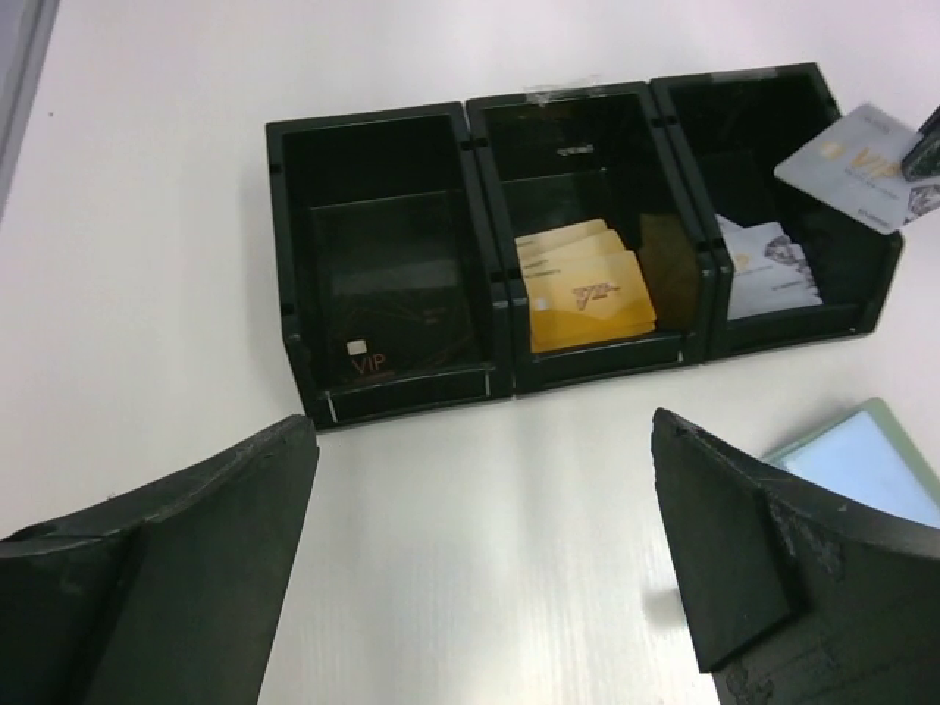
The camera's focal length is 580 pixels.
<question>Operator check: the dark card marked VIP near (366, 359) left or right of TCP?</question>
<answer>The answer is left.</answer>
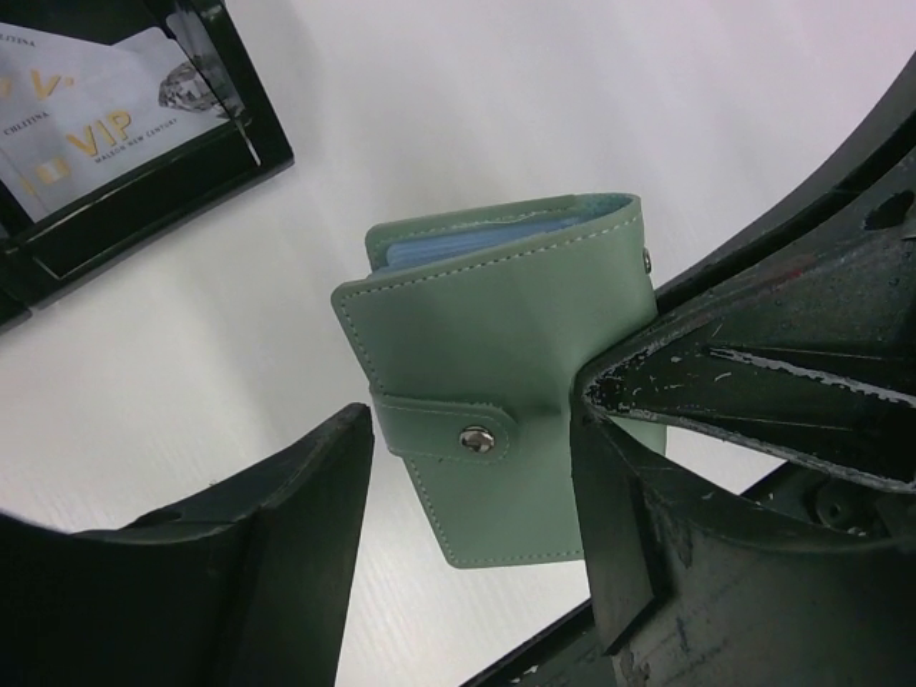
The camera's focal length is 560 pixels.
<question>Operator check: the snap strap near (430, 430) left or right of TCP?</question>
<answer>The answer is left.</answer>
